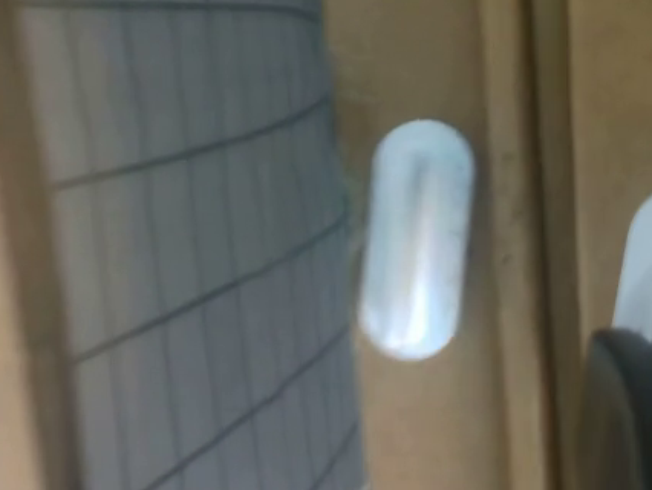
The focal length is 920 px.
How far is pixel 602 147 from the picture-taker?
15.1 centimetres

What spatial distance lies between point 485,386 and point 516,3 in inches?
2.65

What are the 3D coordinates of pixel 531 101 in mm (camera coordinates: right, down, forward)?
(34, -24, 153)

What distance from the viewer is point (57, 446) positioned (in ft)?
0.717

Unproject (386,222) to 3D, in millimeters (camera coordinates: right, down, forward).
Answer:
(11, -4, 165)

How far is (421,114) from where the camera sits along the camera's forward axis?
0.163 metres

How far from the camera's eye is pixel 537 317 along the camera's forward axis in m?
0.159

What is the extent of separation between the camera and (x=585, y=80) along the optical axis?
5.93 inches

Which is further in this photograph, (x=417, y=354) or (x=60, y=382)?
(x=60, y=382)

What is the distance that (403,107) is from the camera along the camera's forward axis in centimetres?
16.4

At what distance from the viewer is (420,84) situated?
0.162 m

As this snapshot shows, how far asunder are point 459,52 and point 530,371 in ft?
0.185

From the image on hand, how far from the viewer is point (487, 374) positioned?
6.62 inches

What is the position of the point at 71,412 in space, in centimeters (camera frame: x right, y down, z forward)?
(-6.1, 4.0, 22.3)

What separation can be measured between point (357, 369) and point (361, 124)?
47mm

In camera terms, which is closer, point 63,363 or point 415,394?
point 415,394

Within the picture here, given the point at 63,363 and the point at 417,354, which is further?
the point at 63,363

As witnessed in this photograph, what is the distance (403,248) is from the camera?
16.4cm

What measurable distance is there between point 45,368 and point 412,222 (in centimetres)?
10.3

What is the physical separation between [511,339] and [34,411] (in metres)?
0.114

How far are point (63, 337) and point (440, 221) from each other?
10.7cm
